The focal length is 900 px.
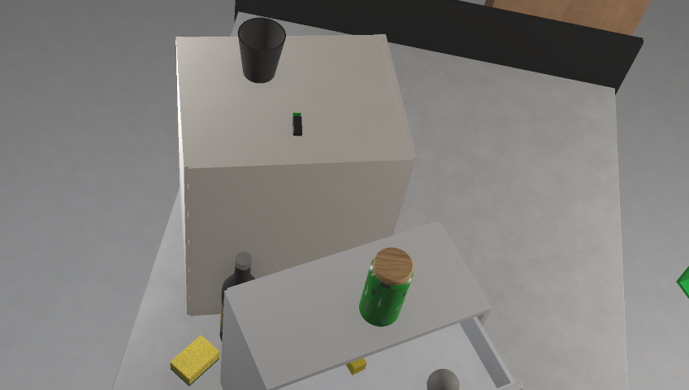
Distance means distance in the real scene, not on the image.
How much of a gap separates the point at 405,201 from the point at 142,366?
0.74m

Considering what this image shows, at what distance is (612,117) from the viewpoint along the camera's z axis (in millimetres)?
2453

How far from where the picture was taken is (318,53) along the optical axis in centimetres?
172.8

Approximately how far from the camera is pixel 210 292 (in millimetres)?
1867

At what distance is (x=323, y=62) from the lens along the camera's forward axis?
1714 millimetres

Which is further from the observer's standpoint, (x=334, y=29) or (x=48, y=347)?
(x=48, y=347)

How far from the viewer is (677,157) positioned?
3.67 metres

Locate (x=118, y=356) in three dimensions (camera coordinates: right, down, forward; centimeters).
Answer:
(-71.2, 50.8, 284.6)

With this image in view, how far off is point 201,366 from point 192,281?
175 mm

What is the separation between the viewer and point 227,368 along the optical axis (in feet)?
5.70

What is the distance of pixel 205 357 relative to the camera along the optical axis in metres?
1.84

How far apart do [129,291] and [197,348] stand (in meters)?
1.20

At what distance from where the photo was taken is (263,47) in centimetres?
167.1

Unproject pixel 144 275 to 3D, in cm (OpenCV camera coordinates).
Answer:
(-67.1, 26.8, 303.1)

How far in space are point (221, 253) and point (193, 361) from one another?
0.25 meters

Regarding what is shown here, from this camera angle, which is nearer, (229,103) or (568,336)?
(229,103)

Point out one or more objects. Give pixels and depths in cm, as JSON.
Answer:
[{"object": "plug", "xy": [296, 124], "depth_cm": 160.2}, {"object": "sponge", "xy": [194, 360], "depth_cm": 183.8}]

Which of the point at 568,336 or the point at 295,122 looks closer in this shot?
the point at 295,122
